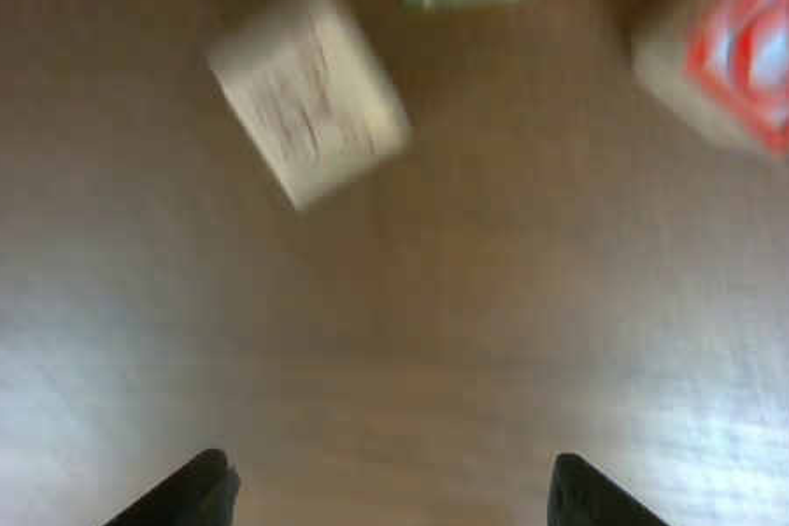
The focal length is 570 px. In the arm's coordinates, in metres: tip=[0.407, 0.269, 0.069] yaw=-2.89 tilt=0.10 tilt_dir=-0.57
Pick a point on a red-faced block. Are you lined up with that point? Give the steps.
Red-faced block: at (768, 35)
Where the gripper would land: (407, 301)
Offset right in the image ~ 0.071 m
Offset up in the image ~ 0.071 m
Image right, in the arm's axes = (cos(yaw), sin(yaw)) = (cos(-2.89), sin(-2.89)) = (-0.969, -0.249)
Image up, in the arm's axes = (-sin(yaw), cos(yaw)) = (0.249, -0.969)
Move = offset right * image right + offset up * image up = 0.071 * (-0.969, -0.249) + 0.071 * (0.249, -0.969) = (-0.051, -0.086) m
Goal = tip + move = (0.407, 0.269) + (-0.051, -0.086) = (0.356, 0.183) m
Length of the move = sqrt((-0.051)**2 + (-0.086)**2) = 0.100 m
Lined up (within 0.02 m)? 0.100 >= 0.02, so no
